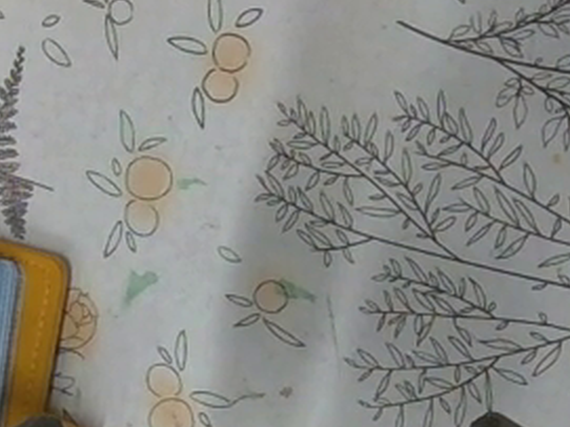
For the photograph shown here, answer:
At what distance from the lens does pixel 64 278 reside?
9.23 inches

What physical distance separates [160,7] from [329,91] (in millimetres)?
48

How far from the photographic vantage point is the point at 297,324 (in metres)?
0.217

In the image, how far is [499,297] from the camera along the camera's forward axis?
201 millimetres

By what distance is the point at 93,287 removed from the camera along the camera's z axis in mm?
235

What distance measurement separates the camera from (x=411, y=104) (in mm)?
208

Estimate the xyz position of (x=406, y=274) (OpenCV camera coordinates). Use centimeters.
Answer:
(2.8, 1.4, 20.8)

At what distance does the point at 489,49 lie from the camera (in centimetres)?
20.2

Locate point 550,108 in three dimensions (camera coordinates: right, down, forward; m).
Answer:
(0.056, -0.022, 0.198)

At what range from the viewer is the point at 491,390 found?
202 mm

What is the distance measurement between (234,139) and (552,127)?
0.073 metres

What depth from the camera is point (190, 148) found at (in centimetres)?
22.6

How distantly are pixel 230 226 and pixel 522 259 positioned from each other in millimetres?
69

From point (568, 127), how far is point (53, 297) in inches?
5.20

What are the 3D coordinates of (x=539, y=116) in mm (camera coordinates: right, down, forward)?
(54, -20, 199)

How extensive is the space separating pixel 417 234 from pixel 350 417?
0.151 ft

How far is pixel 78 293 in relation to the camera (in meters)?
0.236

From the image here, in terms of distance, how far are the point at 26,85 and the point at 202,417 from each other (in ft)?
0.321
